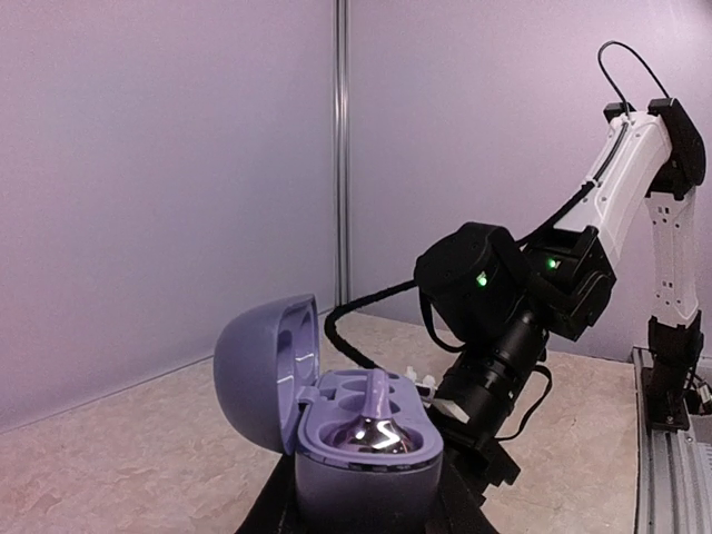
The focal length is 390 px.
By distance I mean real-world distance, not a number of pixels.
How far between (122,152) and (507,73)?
75.5 centimetres

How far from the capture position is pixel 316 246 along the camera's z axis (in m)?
0.97

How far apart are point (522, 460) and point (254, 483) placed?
308 mm

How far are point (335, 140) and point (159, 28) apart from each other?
53.2 centimetres

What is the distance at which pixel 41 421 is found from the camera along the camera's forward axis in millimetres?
419

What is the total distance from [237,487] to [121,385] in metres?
0.35

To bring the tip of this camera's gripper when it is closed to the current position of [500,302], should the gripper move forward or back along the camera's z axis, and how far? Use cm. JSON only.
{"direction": "forward", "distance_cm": 15.3}

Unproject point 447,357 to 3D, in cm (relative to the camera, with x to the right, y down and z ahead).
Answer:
(16.6, 16.5, 69.6)

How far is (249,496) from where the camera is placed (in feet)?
1.15

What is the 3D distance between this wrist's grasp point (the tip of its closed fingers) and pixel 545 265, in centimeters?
24.7

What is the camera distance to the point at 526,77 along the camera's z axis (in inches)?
27.52

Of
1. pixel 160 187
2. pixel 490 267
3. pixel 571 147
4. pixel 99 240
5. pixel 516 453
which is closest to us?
pixel 490 267

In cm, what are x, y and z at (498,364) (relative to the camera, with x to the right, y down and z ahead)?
(9.8, 6.6, 25.3)

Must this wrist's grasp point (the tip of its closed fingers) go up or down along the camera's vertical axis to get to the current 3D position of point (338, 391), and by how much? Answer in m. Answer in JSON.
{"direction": "up", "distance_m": 0.024}

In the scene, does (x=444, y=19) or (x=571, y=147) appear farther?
(x=444, y=19)

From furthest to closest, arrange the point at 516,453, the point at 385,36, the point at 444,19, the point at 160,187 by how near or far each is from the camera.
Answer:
the point at 385,36
the point at 444,19
the point at 160,187
the point at 516,453

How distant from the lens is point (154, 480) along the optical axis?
0.36 meters

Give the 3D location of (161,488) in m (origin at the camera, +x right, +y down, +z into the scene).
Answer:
(-0.212, 0.240, 0.344)

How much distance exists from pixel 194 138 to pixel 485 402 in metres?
0.65

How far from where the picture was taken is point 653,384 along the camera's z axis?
468 millimetres

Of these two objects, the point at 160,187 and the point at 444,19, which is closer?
the point at 160,187

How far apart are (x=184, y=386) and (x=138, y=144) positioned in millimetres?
407

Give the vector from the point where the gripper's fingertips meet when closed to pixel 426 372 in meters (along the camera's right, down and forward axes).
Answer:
(0.116, 0.126, 0.549)

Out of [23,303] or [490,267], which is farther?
[23,303]

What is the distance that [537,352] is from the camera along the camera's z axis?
271mm

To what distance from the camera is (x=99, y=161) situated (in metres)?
0.51

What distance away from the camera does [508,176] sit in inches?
30.29
